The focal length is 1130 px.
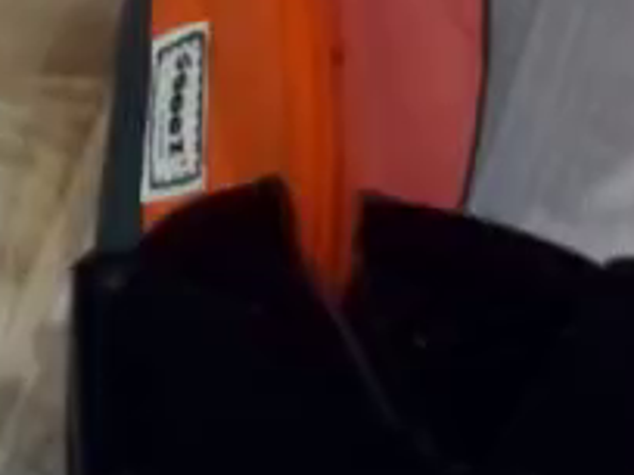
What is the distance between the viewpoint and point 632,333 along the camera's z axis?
134mm

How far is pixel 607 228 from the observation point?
0.30m

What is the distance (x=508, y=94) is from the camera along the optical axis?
0.985 feet

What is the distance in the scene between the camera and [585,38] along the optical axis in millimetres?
308

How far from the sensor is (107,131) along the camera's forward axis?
10.78 inches

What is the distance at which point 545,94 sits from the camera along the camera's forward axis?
0.993 ft

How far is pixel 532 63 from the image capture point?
11.95 inches

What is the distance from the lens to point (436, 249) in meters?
0.16

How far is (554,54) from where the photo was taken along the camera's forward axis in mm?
305
